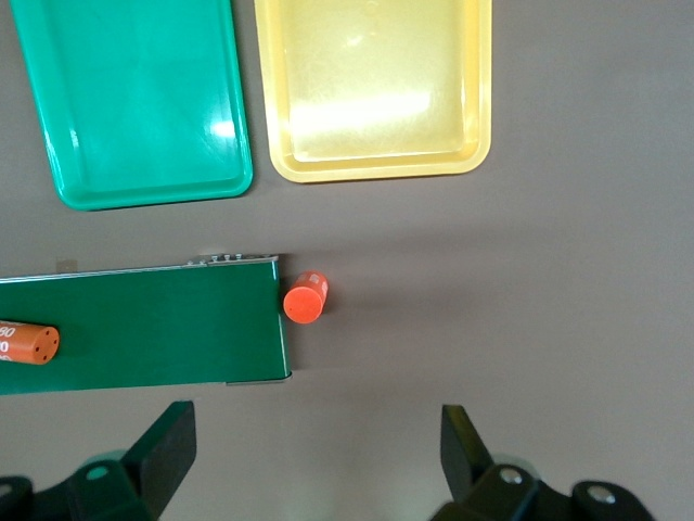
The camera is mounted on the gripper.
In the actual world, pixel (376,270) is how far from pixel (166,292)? 10 inches
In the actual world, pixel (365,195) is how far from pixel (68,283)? 15 inches
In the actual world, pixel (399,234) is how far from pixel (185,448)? 17 inches
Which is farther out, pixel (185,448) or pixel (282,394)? Pixel (282,394)
